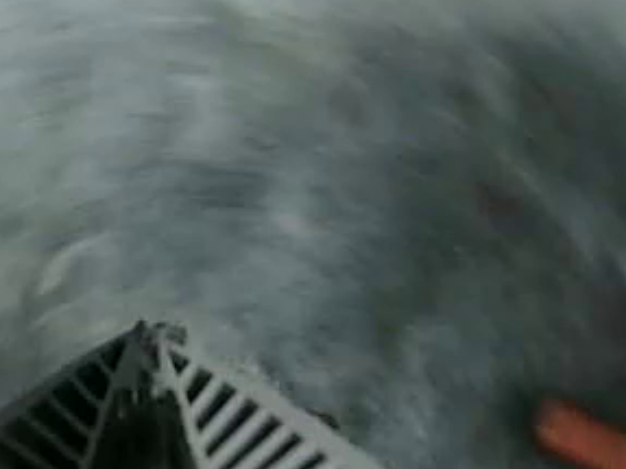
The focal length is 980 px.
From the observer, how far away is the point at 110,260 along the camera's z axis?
17.8cm

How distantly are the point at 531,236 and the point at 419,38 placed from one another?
44mm

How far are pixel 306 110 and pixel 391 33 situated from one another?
0.023m

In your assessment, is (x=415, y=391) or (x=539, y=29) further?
(x=539, y=29)

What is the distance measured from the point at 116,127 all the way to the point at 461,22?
0.228 feet

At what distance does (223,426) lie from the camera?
111mm

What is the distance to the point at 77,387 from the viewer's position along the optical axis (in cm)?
11.6

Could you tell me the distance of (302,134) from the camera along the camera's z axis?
0.610 feet

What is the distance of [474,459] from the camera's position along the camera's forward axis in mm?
165

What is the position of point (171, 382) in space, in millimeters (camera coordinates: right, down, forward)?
(-17, 18, 119)

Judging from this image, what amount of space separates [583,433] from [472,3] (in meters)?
0.084

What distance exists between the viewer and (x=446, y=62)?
19.0 cm

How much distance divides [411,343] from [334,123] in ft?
0.145

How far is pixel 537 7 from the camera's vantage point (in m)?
0.194

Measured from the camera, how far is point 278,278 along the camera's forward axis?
177 millimetres

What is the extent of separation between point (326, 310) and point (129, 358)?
0.056m

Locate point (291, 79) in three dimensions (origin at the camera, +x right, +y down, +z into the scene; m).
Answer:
(-0.004, -0.030, 0.189)

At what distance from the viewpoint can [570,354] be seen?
0.172 meters

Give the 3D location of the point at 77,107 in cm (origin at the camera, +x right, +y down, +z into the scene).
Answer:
(-4.6, -2.5, 18.7)
